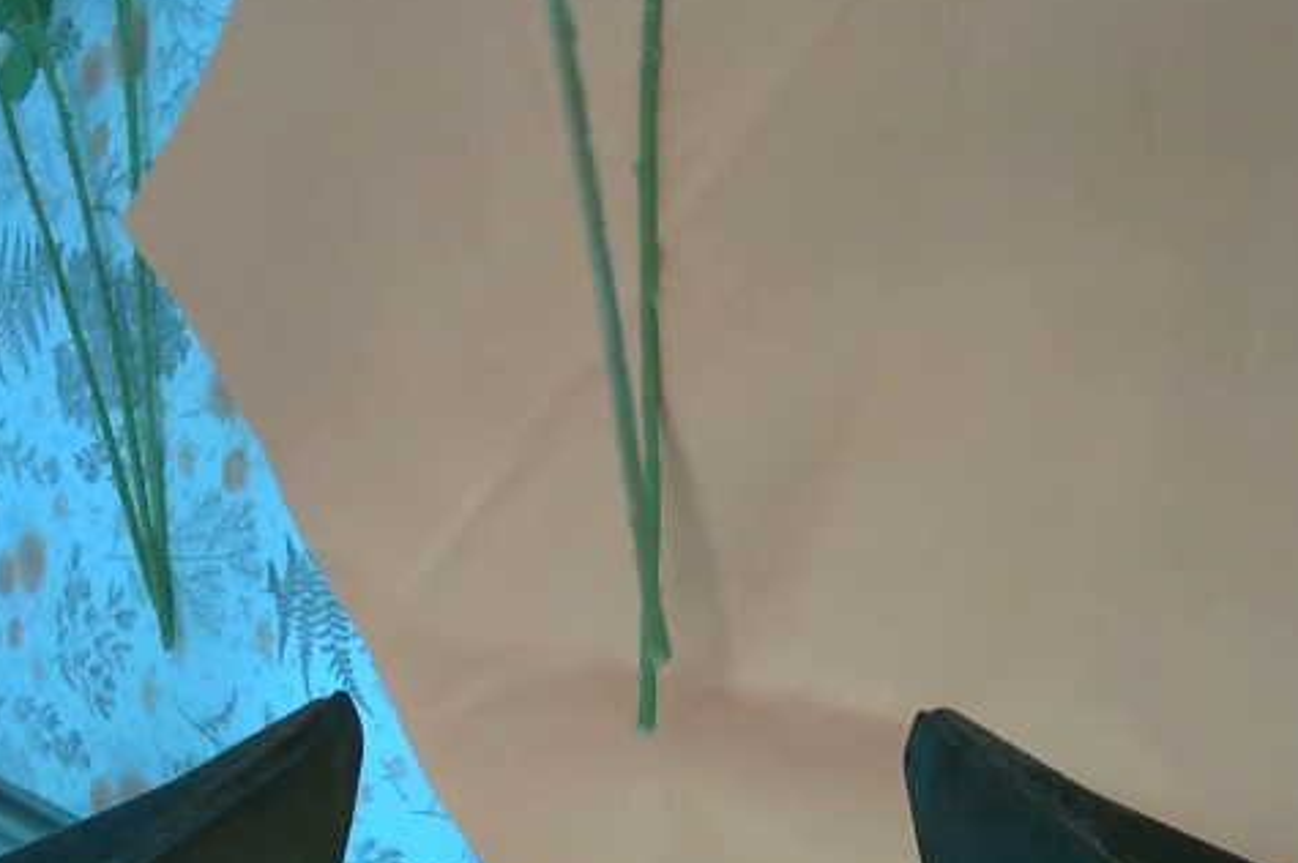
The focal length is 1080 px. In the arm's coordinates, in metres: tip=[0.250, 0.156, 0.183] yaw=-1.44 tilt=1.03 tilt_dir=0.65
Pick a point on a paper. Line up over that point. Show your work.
Paper: pixel (1088, 266)
Going straight down, the gripper lands at: (1048, 647)
Error right in the image ≈ 0.011 m
Error up in the image ≈ 0.097 m
Image right, in the arm's axes = (cos(yaw), sin(yaw)) = (cos(-1.44), sin(-1.44)) = (0.130, -0.991)
Image up, in the arm's axes = (-sin(yaw), cos(yaw)) = (0.991, 0.130)
Move = error right * image right + error up * image up = 0.011 * (0.130, -0.991) + 0.097 * (0.991, 0.130) = (0.098, 0.002) m
Target = tip + move = (0.250, 0.156) + (0.098, 0.002) = (0.348, 0.158) m
Length of the move = sqrt(0.098^2 + 0.002^2) = 0.098 m
Already lined up (within 0.02 m)? 0.098 >= 0.02, so no
